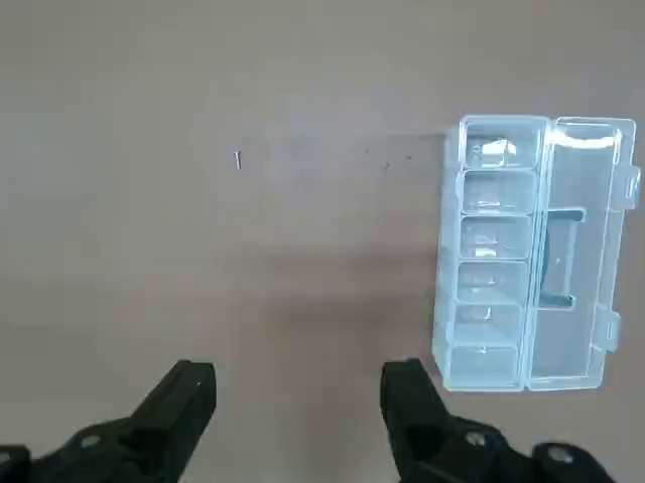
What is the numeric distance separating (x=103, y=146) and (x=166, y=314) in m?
0.27

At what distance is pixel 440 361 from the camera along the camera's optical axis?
1.817 feet

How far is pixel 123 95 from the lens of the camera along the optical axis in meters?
0.56

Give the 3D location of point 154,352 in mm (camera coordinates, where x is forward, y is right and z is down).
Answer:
(610, -269, 169)

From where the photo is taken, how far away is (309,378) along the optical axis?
61.2cm

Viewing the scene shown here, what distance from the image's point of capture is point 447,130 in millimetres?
558

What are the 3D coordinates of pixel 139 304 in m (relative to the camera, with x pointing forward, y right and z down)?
(0.600, -0.287, 0.091)

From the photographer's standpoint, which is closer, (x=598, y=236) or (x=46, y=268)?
(x=598, y=236)

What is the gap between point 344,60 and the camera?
1.792ft

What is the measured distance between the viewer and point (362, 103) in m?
0.55

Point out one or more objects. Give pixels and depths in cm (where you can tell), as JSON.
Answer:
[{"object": "worktop", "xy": [112, 230], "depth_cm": 58.4}, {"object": "screw", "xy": [237, 158], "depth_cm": 56.7}, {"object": "transparent box", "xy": [489, 242]}]

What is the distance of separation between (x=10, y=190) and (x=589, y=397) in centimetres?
94.9

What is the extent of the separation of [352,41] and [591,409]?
2.213ft

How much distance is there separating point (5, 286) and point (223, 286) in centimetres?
34.1

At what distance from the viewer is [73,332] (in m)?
0.61

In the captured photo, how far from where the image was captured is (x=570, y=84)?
54.7 cm

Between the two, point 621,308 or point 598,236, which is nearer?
point 598,236
